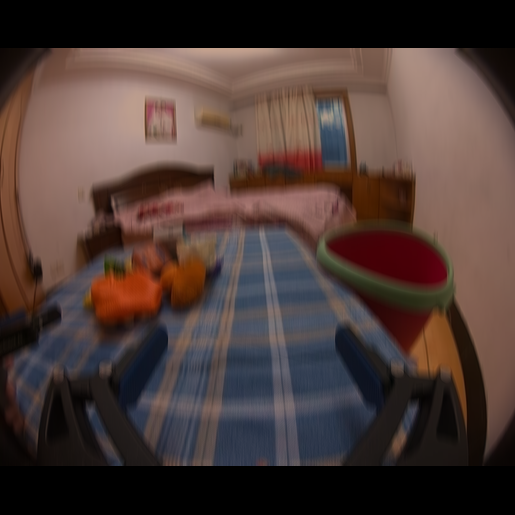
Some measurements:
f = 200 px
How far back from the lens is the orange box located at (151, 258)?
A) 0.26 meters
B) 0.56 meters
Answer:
A
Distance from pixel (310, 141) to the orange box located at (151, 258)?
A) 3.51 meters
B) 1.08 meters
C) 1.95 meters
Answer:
A
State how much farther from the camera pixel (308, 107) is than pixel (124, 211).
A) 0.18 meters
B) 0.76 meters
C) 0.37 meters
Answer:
B
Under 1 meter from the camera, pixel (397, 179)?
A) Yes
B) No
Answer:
B
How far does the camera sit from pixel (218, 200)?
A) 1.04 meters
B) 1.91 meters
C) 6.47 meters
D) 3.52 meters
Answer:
B
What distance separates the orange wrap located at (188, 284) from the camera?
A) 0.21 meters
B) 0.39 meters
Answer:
A
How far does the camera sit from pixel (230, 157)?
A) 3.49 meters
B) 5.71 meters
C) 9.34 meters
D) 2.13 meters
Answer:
A
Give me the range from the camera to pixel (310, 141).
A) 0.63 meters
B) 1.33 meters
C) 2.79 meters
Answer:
C
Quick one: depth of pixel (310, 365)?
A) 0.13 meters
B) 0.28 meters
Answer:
A
